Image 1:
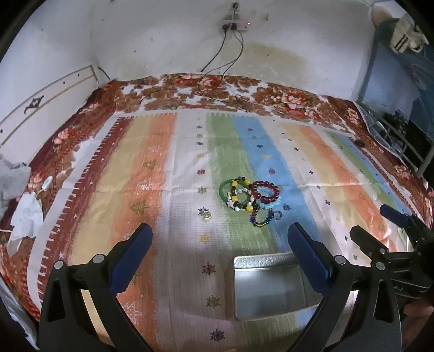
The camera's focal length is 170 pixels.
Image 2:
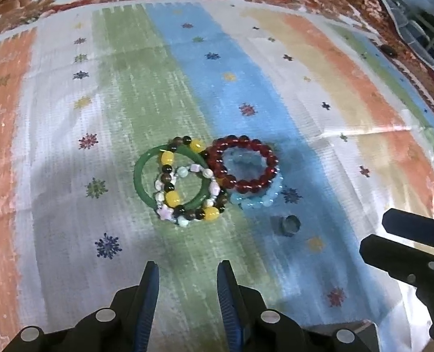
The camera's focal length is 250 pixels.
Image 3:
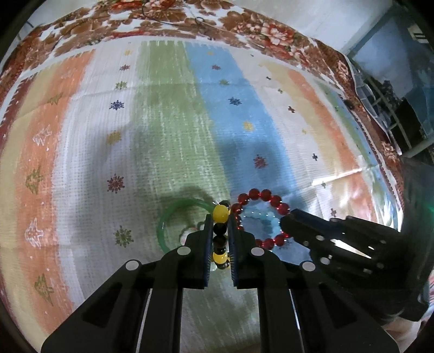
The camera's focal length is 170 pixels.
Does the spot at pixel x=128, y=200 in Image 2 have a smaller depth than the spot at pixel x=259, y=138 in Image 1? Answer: yes
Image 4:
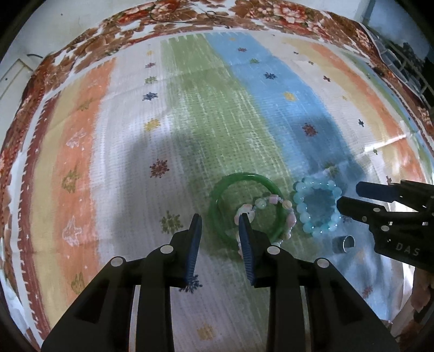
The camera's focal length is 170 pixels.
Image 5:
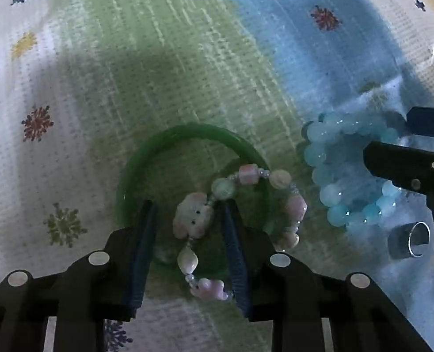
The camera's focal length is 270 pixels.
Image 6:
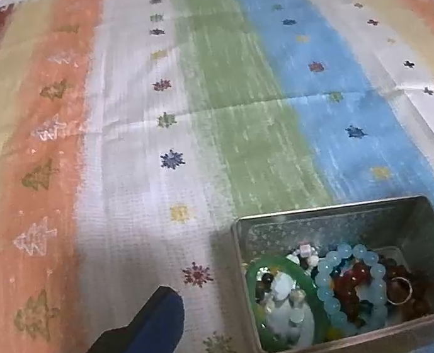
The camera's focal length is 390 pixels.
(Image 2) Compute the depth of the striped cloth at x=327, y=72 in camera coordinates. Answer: 42.5 cm
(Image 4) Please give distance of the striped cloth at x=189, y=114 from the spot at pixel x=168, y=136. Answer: 4.0 cm
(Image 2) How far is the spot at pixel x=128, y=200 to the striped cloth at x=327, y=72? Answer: 42.4 cm
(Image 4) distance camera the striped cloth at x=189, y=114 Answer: 19.3 cm
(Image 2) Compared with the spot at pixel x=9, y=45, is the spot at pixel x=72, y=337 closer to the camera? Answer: yes
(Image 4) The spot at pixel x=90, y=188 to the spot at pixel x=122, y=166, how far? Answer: 5.2 cm
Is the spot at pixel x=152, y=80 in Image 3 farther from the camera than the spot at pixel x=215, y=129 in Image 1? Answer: no
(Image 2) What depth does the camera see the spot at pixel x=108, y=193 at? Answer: 22.0 cm
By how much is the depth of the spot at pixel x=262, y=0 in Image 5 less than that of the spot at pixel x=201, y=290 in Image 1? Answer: 7.1 cm
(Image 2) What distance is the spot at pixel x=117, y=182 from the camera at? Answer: 22.8 cm
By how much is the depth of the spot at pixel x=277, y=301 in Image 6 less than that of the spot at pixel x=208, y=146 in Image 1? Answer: 22.7 cm
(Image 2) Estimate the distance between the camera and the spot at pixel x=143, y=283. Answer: 9.2 cm
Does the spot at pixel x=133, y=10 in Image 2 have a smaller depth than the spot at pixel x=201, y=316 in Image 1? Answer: no
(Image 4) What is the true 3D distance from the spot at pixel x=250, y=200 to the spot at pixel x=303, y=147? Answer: 9.6 cm
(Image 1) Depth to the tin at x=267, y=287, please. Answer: 22.7 cm
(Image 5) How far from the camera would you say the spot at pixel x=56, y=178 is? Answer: 11.9 cm
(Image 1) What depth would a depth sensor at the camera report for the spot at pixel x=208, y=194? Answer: 36.6 cm
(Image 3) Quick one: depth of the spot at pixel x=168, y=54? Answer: 27.2 cm
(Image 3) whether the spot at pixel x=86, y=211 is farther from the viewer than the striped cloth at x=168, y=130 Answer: no
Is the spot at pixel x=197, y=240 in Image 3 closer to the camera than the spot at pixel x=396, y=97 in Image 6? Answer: yes
